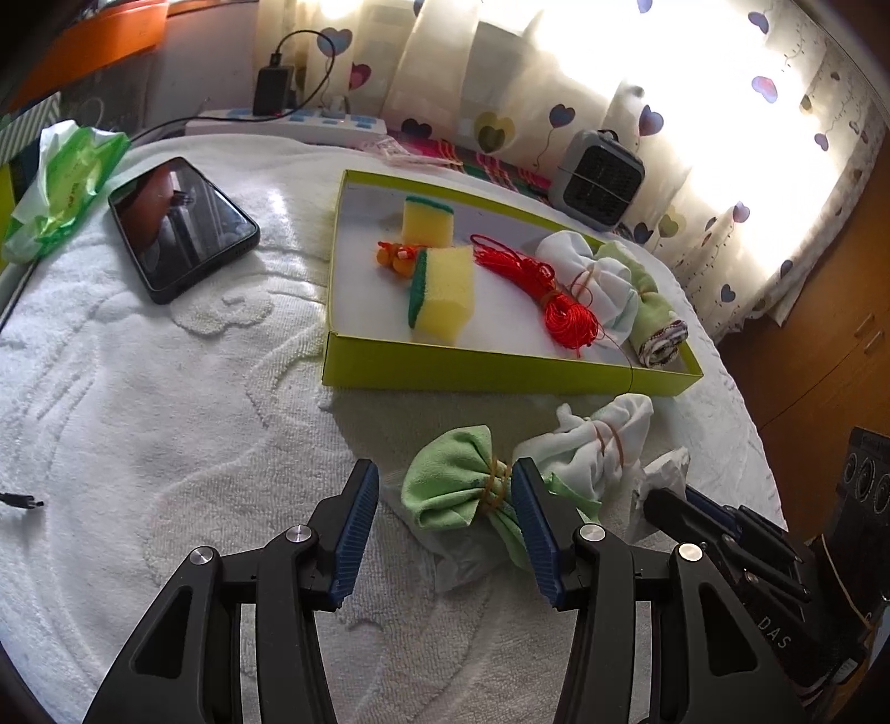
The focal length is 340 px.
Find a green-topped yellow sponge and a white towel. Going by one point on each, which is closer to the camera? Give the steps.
Green-topped yellow sponge: at (440, 305), depth ≈ 15.6 cm
White towel: at (601, 285), depth ≈ 22.4 cm
Depths: 15.6 < 22.4
Answer: green-topped yellow sponge
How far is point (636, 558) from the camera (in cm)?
6.9
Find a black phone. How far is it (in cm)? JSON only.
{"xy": [181, 227], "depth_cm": 14.8}
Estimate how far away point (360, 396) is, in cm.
15.0
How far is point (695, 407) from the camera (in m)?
0.258
